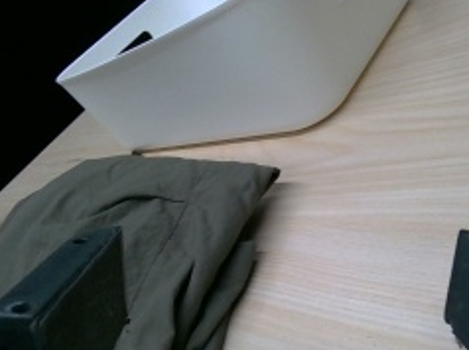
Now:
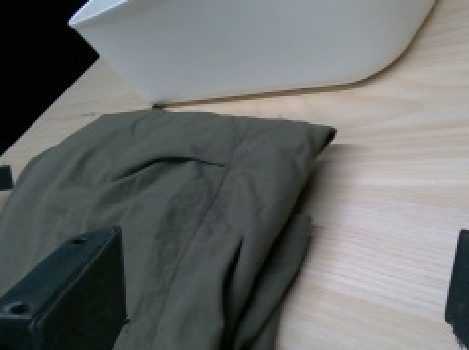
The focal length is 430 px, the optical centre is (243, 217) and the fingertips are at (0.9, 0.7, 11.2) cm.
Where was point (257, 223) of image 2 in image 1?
[205, 248]
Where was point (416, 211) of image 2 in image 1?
[341, 236]
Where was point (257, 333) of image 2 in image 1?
[205, 342]
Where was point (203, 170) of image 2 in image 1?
[166, 205]
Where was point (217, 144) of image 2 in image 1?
[179, 184]
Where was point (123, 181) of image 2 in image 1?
[97, 217]
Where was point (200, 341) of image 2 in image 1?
[153, 347]
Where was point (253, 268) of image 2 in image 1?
[202, 287]
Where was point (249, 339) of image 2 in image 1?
[197, 347]
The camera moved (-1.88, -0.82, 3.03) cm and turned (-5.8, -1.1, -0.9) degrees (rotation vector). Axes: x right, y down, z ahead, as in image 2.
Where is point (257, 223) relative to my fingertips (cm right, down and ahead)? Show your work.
Same point in image 1: (205, 248)
Lens distortion: small
Without the rotation = (205, 248) rotated by (5.8, 1.1, 0.9) degrees = (213, 204)
Parallax in x = 213 - 257 = -44 px
Pixels from centre = 213 - 243 = -30 px
Depth = (focal length * move right - pixels from centre * move ahead) / parallax = (430 * (-1.88) - (-30) * 3.03) / (-44) = (-808.4 - (-90.9)) / (-44) = -717.5 / (-44) = 16.3 cm
Right of the camera = (x - centre x) * depth / focal length = (257 - 243) * 16.3 / 430 = 0.5 cm
Down from the camera = (y - centre y) * depth / focal length = (223 - 217) * 16.3 / 430 = 0.2 cm
Offset = (right, down, depth) - fingertips = (0.5, 0.2, 16.3) - (0.9, 0.7, 11.2) = (-0.4, -0.5, 5.1) cm
Between the fingers? no
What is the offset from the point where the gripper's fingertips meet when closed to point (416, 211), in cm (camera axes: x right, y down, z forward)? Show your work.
Same point in image 1: (341, 236)
Lens distortion: small
Without the rotation = (341, 236) rotated by (5.8, 1.1, 0.9) degrees = (350, 194)
Parallax in x = 350 - 416 = -66 px
Pixels from centre = 350 - 243 = 107 px
Depth = (focal length * move right - pixels from centre * move ahead) / parallax = (430 * (-1.88) - 107 * 3.03) / (-66) = (-808.4 - 324.21) / (-66) = -1132.61 / (-66) = 17.2 cm
Right of the camera = (x - centre x) * depth / focal length = (416 - 243) * 17.2 / 430 = 6.9 cm
Down from the camera = (y - centre y) * depth / focal length = (211 - 217) * 17.2 / 430 = -0.2 cm
Offset = (right, down, depth) - fingertips = (6.9, -0.2, 17.2) - (0.9, 0.7, 11.2) = (6.0, -0.9, 6.0) cm
Between the fingers? no
